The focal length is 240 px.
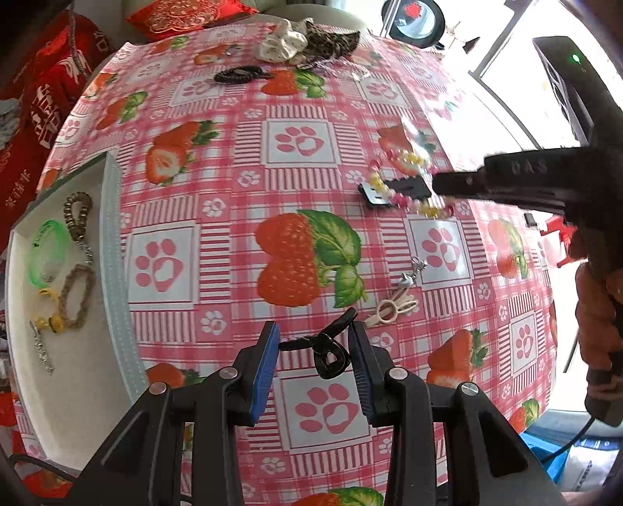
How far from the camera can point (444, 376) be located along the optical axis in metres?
0.177

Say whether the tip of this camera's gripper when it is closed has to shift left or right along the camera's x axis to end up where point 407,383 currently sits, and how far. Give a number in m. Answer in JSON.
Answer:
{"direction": "right", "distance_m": 0.032}

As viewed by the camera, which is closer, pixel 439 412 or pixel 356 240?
pixel 439 412

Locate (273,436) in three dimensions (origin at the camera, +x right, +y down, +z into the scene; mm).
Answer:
(-32, 130, 149)

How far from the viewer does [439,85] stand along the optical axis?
0.317 meters

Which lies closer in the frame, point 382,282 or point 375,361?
point 375,361

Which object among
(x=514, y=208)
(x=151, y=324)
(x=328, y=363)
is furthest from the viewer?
(x=514, y=208)

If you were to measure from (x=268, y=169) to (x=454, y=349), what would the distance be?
238 millimetres

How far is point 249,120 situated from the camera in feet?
0.718

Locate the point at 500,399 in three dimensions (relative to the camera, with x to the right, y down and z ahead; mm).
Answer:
(211, 151, 178)

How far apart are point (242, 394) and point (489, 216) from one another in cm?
31.0

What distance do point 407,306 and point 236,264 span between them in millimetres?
143

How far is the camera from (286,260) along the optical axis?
0.607 feet

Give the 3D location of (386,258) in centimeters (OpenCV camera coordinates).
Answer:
(6.2, -0.7, 19.9)

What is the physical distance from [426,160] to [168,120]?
0.309 meters

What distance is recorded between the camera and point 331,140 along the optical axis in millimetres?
226

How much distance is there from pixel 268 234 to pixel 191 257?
0.065 meters

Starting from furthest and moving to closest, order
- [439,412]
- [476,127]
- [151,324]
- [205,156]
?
[476,127] → [205,156] → [151,324] → [439,412]

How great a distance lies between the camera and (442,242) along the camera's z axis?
0.212 metres

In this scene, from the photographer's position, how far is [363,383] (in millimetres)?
83

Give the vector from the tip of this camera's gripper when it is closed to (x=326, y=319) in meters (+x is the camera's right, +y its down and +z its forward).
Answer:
(0.009, 0.005, 0.047)

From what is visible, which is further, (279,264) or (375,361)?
(279,264)

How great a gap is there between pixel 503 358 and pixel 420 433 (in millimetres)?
236

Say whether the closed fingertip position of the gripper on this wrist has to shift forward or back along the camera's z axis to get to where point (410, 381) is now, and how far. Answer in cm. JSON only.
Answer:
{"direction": "back", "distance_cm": 5.9}

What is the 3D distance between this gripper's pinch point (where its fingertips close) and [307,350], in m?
0.049

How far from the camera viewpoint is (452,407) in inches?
2.47

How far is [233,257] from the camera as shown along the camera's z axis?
0.180m
